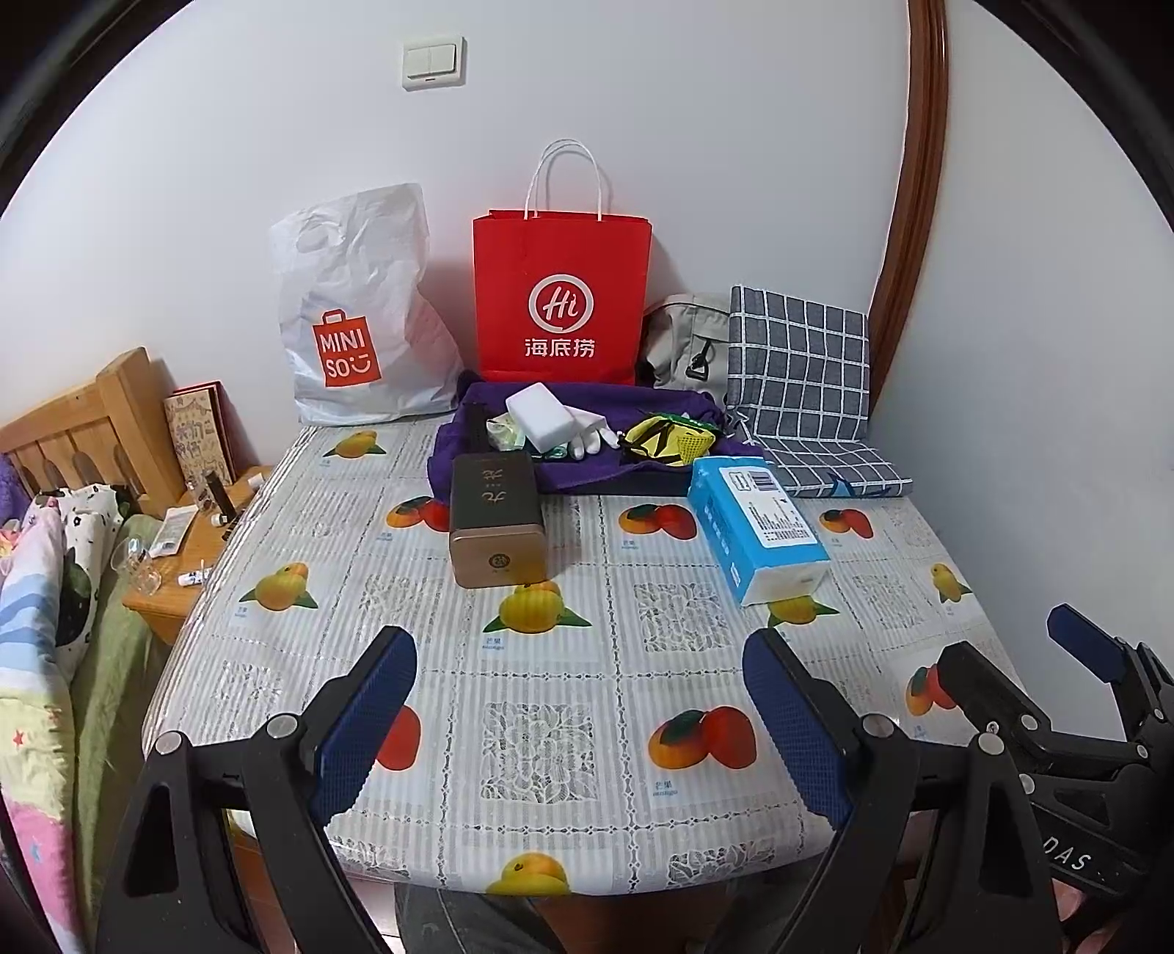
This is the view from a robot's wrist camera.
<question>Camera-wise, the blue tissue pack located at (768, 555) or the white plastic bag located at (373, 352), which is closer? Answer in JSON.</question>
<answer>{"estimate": "blue tissue pack"}</answer>
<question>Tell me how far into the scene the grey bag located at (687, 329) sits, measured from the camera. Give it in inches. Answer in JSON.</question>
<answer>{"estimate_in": 24}</answer>
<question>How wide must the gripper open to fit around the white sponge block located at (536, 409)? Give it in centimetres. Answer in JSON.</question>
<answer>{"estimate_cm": 6}</answer>
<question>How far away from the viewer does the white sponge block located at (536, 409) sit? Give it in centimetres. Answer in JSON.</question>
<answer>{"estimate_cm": 51}</answer>
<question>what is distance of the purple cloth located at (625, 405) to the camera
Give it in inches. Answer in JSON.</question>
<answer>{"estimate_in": 25}</answer>
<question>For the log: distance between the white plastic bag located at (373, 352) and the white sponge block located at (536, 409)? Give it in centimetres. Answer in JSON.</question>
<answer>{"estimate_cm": 22}</answer>
